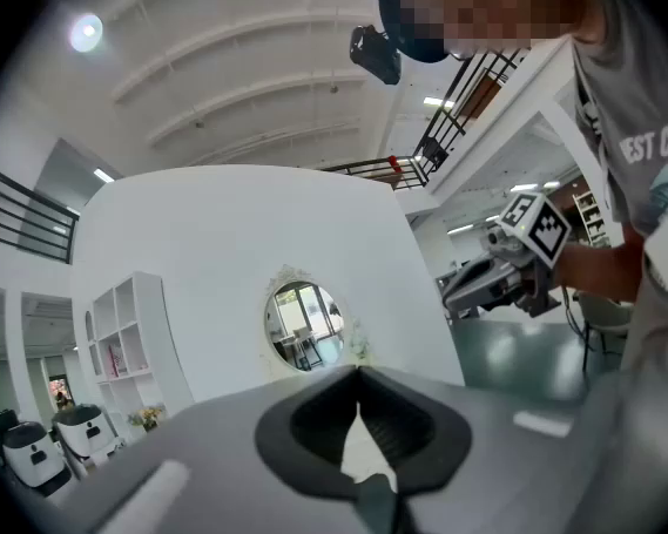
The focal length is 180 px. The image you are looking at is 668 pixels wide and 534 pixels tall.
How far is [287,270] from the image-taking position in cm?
107.6

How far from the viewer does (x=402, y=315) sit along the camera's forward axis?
3.536ft

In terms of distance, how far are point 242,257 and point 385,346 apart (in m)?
1.096

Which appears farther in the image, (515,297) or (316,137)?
(316,137)

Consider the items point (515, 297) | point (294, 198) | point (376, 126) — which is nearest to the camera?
point (515, 297)

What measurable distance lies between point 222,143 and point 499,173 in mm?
6521

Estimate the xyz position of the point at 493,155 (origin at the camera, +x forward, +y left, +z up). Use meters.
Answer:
(1.849, -2.371, 1.777)

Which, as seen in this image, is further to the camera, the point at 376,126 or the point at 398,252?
the point at 376,126

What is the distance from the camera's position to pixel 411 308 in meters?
1.095

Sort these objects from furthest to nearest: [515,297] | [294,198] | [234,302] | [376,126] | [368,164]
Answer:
[376,126] → [368,164] → [294,198] → [234,302] → [515,297]

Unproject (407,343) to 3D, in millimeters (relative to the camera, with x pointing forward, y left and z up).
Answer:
(1032, -480, -500)

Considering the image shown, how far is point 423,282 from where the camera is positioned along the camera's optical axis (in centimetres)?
114.9

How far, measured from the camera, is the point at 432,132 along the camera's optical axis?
282.4 centimetres

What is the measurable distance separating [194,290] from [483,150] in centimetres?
391.5

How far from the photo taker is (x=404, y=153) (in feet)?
15.784

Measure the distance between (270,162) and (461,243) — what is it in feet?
20.763

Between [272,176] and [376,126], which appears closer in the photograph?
[272,176]

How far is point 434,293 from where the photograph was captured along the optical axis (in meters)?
1.132

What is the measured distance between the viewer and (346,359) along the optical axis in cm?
98.6

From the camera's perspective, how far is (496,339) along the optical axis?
2.067 meters

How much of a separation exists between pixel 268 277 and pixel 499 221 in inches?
44.20

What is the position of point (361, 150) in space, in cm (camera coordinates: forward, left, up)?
(532.1, -82.8, 389.4)

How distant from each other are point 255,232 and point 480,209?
18.214 ft
